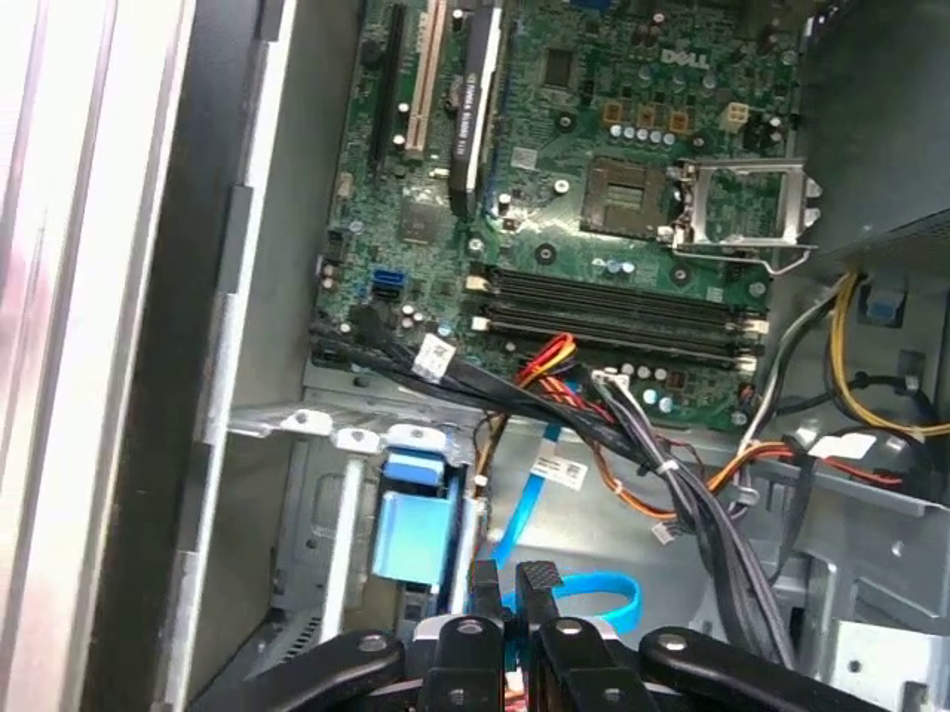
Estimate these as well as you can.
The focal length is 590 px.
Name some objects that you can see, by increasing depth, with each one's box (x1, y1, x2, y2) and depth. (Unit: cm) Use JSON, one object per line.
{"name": "blue plastic latch", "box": [383, 448, 445, 487], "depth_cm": 17.8}
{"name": "blue plastic latch", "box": [373, 491, 454, 586], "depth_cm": 18.2}
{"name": "black cable bundle", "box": [598, 383, 794, 668], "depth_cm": 22.1}
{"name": "black cable bundle", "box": [310, 307, 646, 463], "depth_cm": 27.4}
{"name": "yellow cable", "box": [830, 273, 950, 436], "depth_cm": 30.7}
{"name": "black RAM slot", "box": [490, 310, 745, 369], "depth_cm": 31.3}
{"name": "black RAM slot", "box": [488, 268, 742, 322], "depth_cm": 31.6}
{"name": "black RAM slot", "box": [368, 3, 407, 177], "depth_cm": 32.1}
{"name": "metal CPU socket bracket", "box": [666, 159, 821, 276], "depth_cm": 32.2}
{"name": "green motherboard", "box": [316, 0, 800, 430], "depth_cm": 32.7}
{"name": "blue plastic latch", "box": [867, 288, 907, 323], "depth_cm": 33.3}

